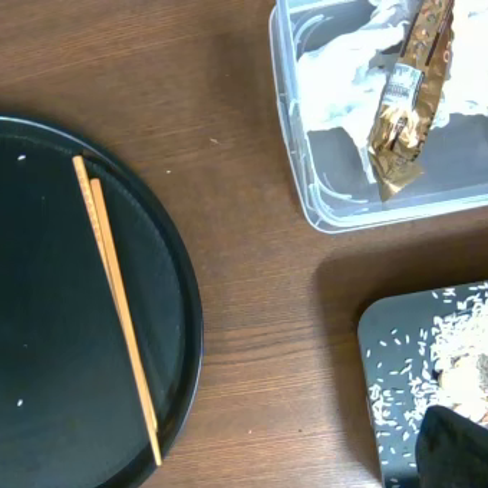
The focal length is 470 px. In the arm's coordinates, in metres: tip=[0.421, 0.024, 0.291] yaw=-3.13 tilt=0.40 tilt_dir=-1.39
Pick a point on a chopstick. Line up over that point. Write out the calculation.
Chopstick: pixel (91, 187)
Going straight down, the gripper lands at: (220, 286)
Error right in the image ≈ -0.108 m
Error up in the image ≈ 0.082 m
Image right, in the arm's axes = (cos(yaw), sin(yaw)) = (cos(-3.13), sin(-3.13)) = (-1.000, -0.012)
Image up, in the arm's axes = (-sin(yaw), cos(yaw)) = (0.012, -1.000)
Move = error right * image right + error up * image up = -0.108 * (-1.000, -0.012) + 0.082 * (0.012, -1.000) = (0.109, -0.081) m
Goal = tip + move = (0.421, 0.024) + (0.109, -0.081) = (0.530, -0.057) m
Distance to move = sqrt(0.109^2 + (-0.081)^2) = 0.136 m
Lined up before moving (within 0.02 m)? 0.136 >= 0.02, so no
